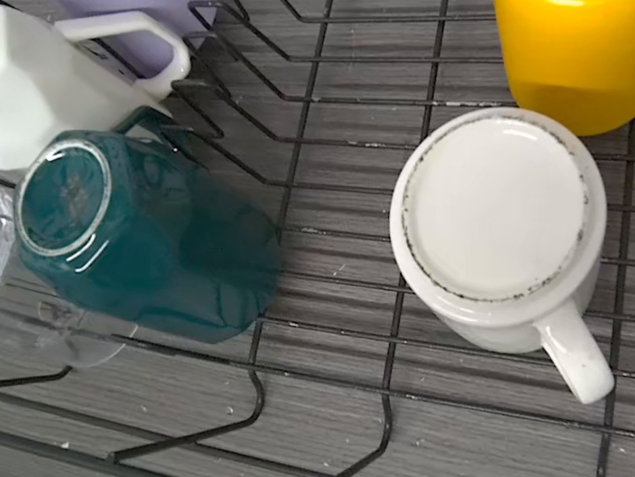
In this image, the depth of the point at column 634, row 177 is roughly 11.7 inches.
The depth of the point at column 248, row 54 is 16.5 inches.
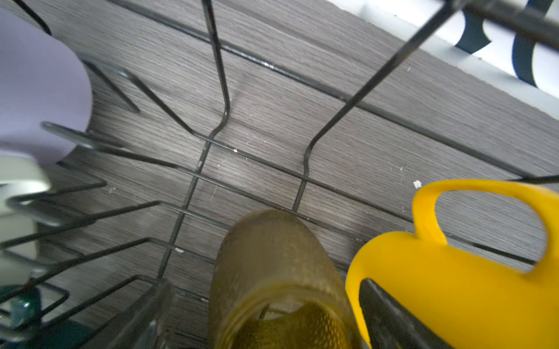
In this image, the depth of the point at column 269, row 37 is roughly 6.4 inches.
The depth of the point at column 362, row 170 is 6.6 inches.
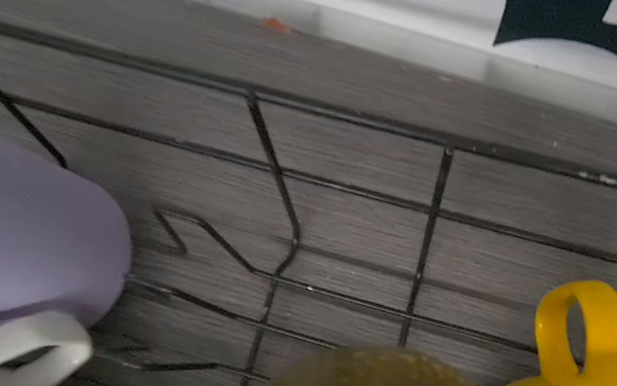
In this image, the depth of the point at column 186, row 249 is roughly 12.3 inches.
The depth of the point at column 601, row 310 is 6.8 inches.
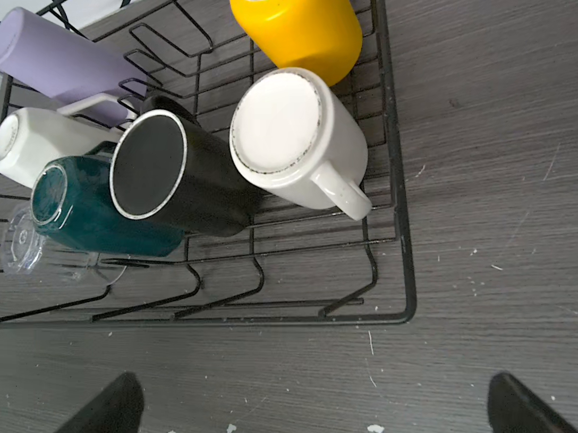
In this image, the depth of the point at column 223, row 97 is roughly 16.3 inches.
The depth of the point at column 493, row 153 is 10.4 inches.
